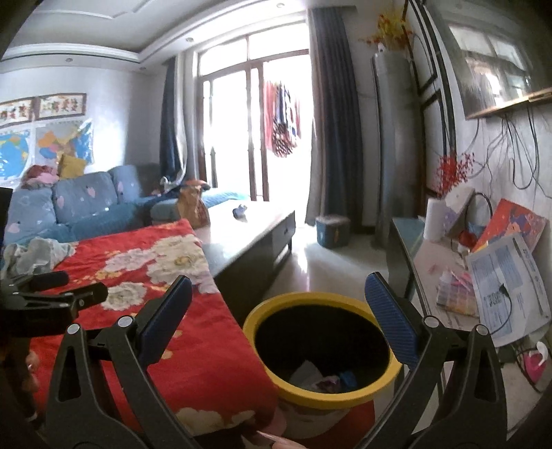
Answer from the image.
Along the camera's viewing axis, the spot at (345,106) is 174.4 cm out.
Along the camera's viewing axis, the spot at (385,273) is 136.2 cm out.
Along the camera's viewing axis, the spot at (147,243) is 58.0 cm out.
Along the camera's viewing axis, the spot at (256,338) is 30.9 cm out.
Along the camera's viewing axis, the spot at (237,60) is 229.5 cm out.
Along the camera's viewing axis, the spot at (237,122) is 258.0 cm out.
